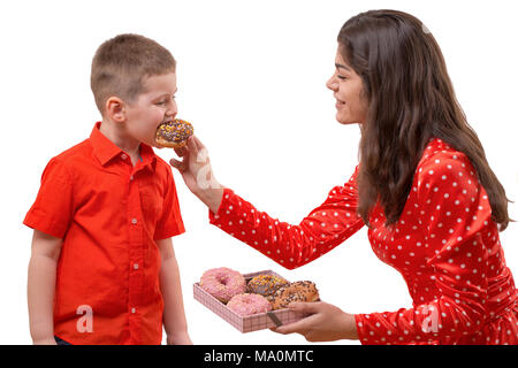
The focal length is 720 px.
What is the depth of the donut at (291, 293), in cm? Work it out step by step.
Edges: (268, 299), (317, 288)
Physical span ≈ 19.0 cm
Span in pixels = √((317 − 268)² + (299 − 288)²) = 50 px
Distance = focal length × physical span / span in pixels = 720 × 19.0 / 50 = 273.6 cm
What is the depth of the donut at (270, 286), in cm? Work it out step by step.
Edges: (247, 285), (289, 282)
Physical span ≈ 16.4 cm
Span in pixels = √((289 − 247)² + (285 − 282)²) = 42 px
Distance = focal length × physical span / span in pixels = 720 × 16.4 / 42 = 281.1 cm
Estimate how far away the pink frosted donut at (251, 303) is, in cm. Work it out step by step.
Edges: (227, 309), (268, 301)
Physical span ≈ 15.3 cm
Span in pixels = √((268 − 227)² + (309 − 301)²) = 42 px
Distance = focal length × physical span / span in pixels = 720 × 15.3 / 42 = 262.3 cm
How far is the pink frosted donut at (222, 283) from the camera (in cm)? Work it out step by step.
Edges: (199, 284), (246, 284)
Physical span ≈ 18.3 cm
Span in pixels = 246 − 199 = 47 px
Distance = focal length × physical span / span in pixels = 720 × 18.3 / 47 = 280.3 cm
